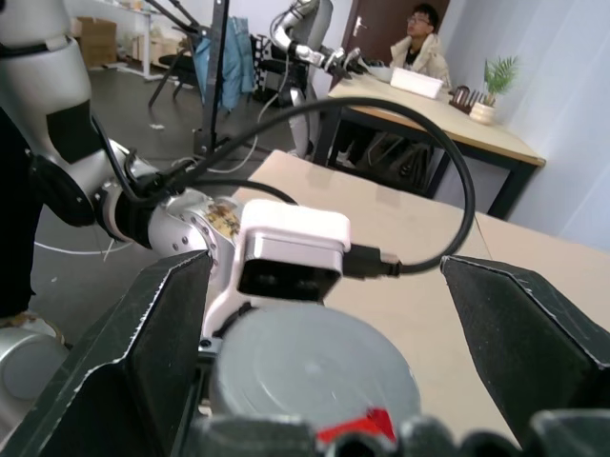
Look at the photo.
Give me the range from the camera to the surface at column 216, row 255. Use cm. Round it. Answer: 25
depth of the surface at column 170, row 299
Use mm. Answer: 73
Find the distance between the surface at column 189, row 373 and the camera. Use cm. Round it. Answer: 8
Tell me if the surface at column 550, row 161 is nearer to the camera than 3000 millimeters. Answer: Yes.
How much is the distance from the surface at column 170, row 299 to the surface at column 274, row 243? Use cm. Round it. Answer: 7
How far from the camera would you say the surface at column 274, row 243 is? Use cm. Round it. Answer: 14
